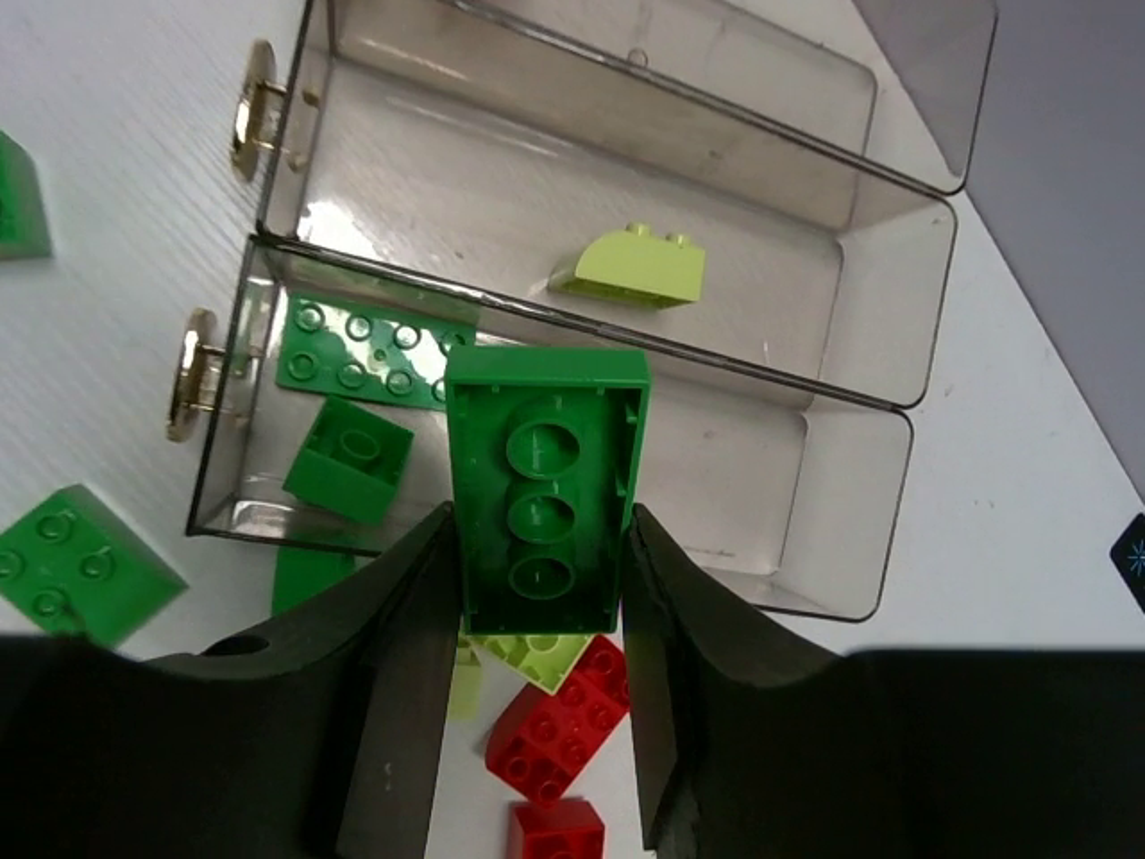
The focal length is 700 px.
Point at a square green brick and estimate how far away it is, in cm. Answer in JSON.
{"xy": [305, 571], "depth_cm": 21.7}
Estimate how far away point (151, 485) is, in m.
0.23
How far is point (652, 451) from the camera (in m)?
0.29
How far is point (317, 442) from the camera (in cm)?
22.1
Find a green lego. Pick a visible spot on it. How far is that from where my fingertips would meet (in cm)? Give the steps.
Where the fingertips would meet: pixel (543, 518), depth ≈ 14.9 cm
Green lego: pixel (77, 571), depth ≈ 20.6 cm
Ahead = object depth - fingertip depth = 20.6 - 14.9 = 5.7 cm
Right of the fingertips ≈ -14.1 cm
Down from the fingertips ≈ 2.3 cm
Distance = √(ahead² + right² + down²) = √(5.7² + (-14.1)² + 2.3²) = 15.4 cm
